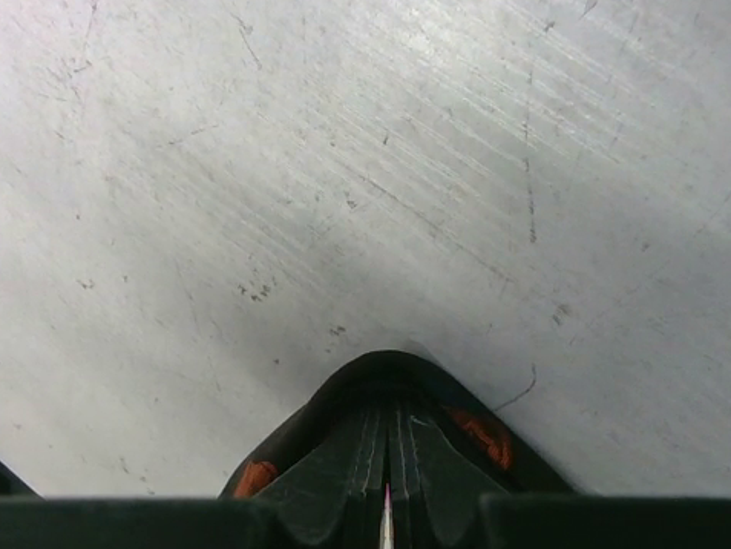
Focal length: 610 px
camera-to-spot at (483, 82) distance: 10.4 cm.
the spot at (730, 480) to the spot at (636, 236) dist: 5.5 cm.
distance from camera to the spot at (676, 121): 9.1 cm.
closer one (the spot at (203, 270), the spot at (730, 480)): The spot at (730, 480).
